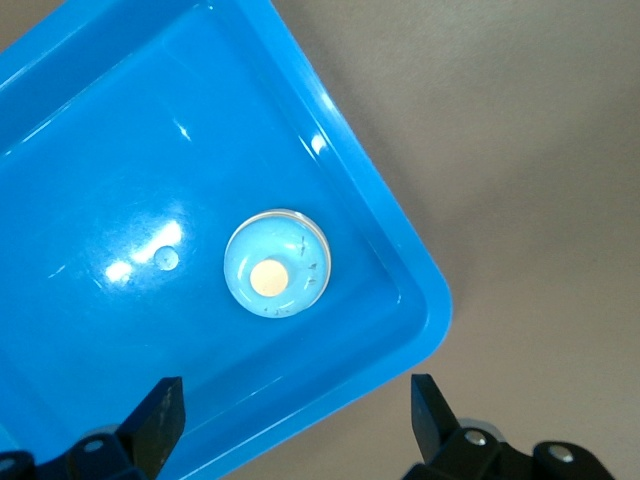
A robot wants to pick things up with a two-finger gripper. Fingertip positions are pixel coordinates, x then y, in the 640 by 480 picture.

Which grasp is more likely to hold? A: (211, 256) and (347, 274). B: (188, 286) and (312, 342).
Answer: A

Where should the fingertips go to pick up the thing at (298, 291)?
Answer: [[217, 226], [341, 291]]

